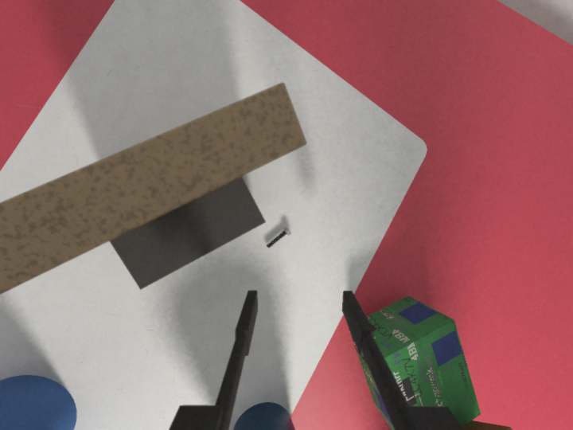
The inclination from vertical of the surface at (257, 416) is 7 deg.
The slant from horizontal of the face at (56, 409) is 85 deg.
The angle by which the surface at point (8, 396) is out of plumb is 5 deg.
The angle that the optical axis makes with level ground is 78 deg.
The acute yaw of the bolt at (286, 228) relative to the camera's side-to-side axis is 38 deg.
